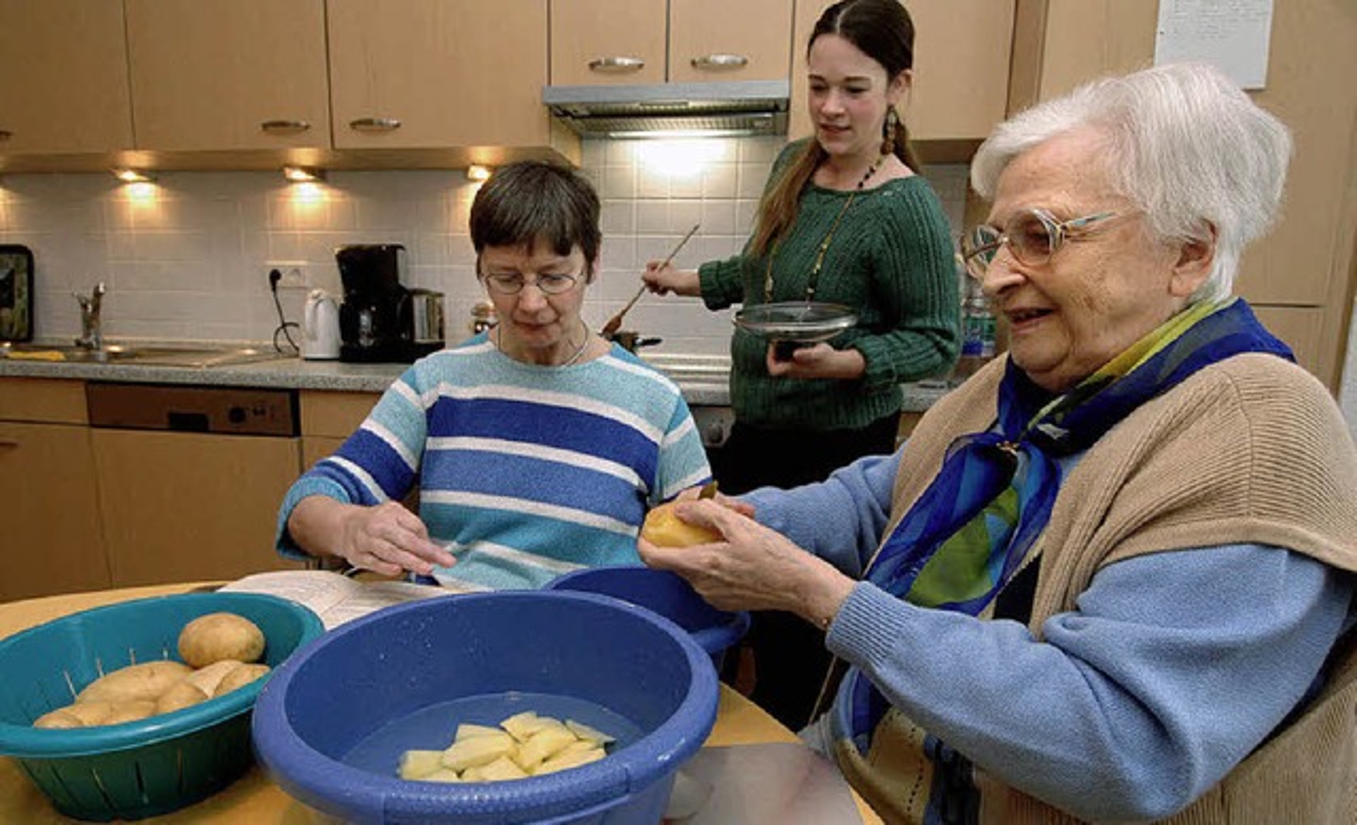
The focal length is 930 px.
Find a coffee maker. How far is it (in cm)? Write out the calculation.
Location: (372, 302)
Endpoints: (372, 244), (374, 361)
Size in pixels = √((374 - 372)² + (361 - 244)²) = 117 px
Real size ≈ 30.7 cm
Depth = focal length × real size / size in pixels = 930 × 30.7 / 117 = 244.0 cm
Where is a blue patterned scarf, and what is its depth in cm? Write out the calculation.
Location: (1029, 474)
Endpoints: (851, 673), (1241, 300)
Size in pixels = √((1241 - 851)² + (673 - 300)²) = 540 px
Real size ≈ 53.6 cm
Depth = focal length × real size / size in pixels = 930 × 53.6 / 540 = 92.3 cm
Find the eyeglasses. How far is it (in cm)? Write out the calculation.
Location: (1025, 238)
Endpoints: (961, 253), (1120, 213)
Size in pixels = √((1120 - 961)² + (253 - 213)²) = 164 px
Real size ≈ 15.3 cm
Depth = focal length × real size / size in pixels = 930 × 15.3 / 164 = 86.8 cm
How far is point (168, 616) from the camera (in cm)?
83.4
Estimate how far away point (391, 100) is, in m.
2.285
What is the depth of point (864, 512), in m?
1.166
